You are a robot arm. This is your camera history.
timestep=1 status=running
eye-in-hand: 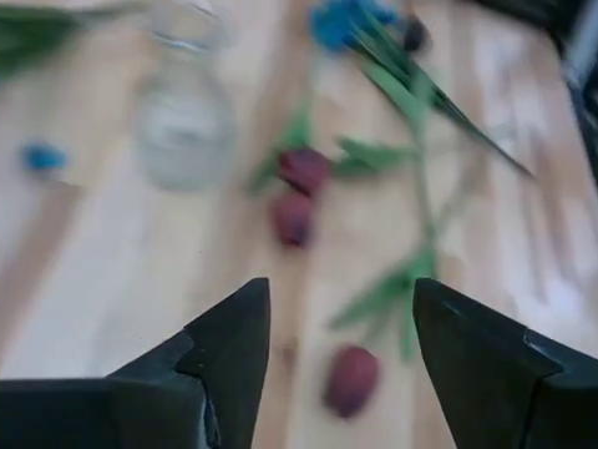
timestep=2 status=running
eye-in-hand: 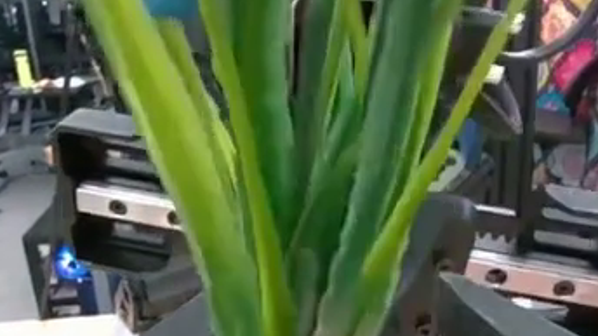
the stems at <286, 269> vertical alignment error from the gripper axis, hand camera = Up: 2.1cm
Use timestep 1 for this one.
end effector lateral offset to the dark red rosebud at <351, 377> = Right: 2.0cm
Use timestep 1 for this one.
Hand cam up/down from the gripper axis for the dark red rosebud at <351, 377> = Down
